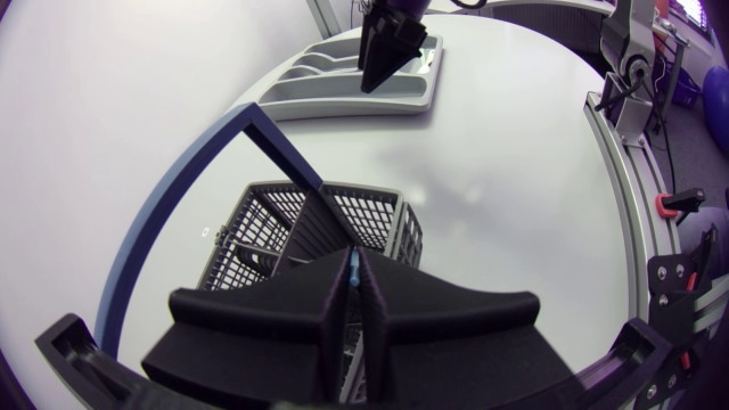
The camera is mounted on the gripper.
### distance camera point <350, 83>
The range from the camera to point <350, 83> is 18.3 inches.

### Please tell me whether point <169, 141> or point <566, 98> is farther from the camera.
Of point <169, 141> and point <566, 98>, the more remote from the camera is point <169, 141>.

### Tell me the distance from the viewpoint to point <152, 78>.
Seen from the camera, point <152, 78> lies at a depth of 18.6 inches.

### How far away from the viewer does point <235, 245> sit?
From the lens, point <235, 245> is about 8.1 inches away.

### Is point <239, 140> less than 40 inches from the camera? Write 1 for yes and 0 for no.
1

### How far from point <235, 245> is point <169, 141>?
The distance from point <169, 141> to point <235, 245> is 21.5 inches.

